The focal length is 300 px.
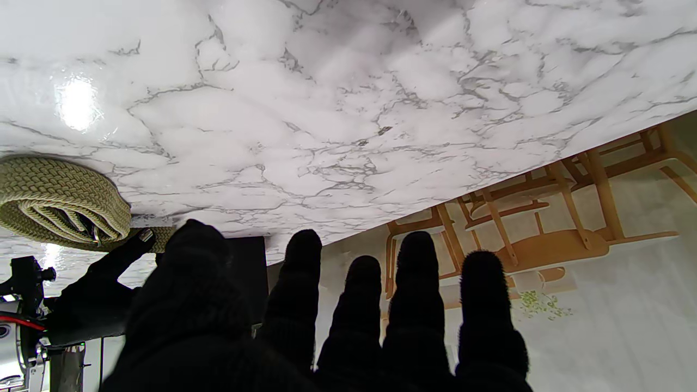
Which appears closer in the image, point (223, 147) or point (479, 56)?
point (479, 56)

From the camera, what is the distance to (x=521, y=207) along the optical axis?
0.590m

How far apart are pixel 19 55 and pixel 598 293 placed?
71.9 cm

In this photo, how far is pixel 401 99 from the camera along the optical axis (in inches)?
8.78

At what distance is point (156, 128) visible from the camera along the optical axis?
8.22 inches

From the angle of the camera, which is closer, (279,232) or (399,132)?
(399,132)

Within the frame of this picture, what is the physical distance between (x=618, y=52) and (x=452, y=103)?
0.118 metres

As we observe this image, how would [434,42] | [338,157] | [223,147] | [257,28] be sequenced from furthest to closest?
[338,157] > [223,147] > [434,42] > [257,28]

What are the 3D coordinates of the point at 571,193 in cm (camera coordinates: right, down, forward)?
(43.0, -2.9, 55.4)

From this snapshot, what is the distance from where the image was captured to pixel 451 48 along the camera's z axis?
0.184 metres

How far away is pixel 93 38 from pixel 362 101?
0.508 ft

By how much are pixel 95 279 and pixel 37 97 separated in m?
0.214

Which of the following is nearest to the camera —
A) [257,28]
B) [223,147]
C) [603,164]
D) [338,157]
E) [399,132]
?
[257,28]

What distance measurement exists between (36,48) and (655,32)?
36.7 centimetres

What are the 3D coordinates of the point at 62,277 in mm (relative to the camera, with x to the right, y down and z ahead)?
(-554, 137, 582)

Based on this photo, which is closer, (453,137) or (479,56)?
(479,56)

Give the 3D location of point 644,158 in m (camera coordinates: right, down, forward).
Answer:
(0.527, -0.088, 0.509)

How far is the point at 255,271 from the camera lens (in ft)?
1.657

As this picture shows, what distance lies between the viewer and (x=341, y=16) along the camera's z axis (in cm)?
15.1

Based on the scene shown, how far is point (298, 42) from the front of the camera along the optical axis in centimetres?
16.1

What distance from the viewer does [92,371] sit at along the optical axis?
2546 millimetres

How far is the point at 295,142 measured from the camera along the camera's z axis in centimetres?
25.8

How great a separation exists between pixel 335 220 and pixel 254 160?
25.1 cm
